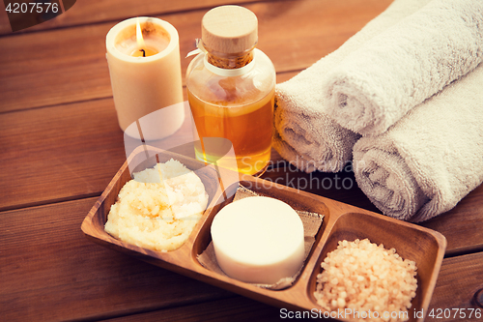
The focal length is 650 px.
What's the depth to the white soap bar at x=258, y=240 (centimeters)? 45 cm
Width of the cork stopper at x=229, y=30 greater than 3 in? nope
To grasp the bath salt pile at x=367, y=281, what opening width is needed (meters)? 0.07 m
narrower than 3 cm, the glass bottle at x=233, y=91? nope
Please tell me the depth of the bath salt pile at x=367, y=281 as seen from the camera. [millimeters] 442 mm
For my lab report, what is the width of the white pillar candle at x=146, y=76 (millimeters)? 56 mm
